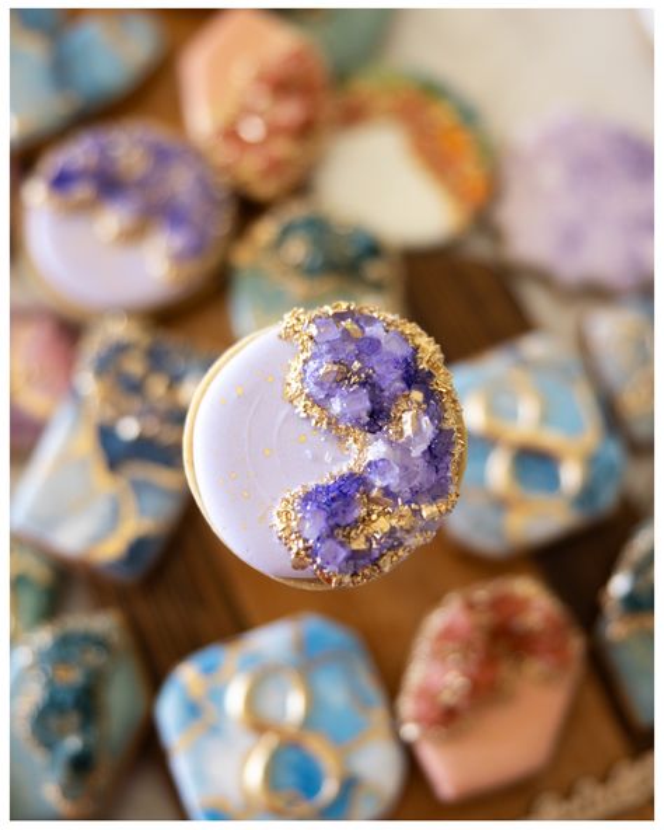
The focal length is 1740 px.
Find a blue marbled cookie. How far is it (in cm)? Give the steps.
Pixel: (112, 454)
Edge pixels: (76, 564), (151, 331)
Span in pixels = sqrt((151 - 76)**2 + (564 - 331)**2) = 245 px
True span ~ 6.9 cm
Distance from the camera = focal length * true span / span in pixels = 1740 * 6.9 / 245 = 49.0 cm
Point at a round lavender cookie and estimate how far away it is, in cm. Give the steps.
Pixel: (327, 446)
Edge pixels: (234, 553), (425, 334)
Span in pixels = sqrt((425 - 234)**2 + (553 - 334)**2) = 291 px
True span ~ 6.3 cm
Distance from the camera = focal length * true span / span in pixels = 1740 * 6.3 / 291 = 37.7 cm
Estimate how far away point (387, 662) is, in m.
0.499
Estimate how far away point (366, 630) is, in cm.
50.1
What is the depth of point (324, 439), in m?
0.380
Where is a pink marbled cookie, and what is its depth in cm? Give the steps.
Pixel: (490, 686)
Edge pixels: (443, 801), (533, 579)
Span in pixels = sqrt((533 - 443)**2 + (801 - 579)**2) = 240 px
True span ~ 6.6 cm
Distance from the camera = focal length * true span / span in pixels = 1740 * 6.6 / 240 = 47.9 cm
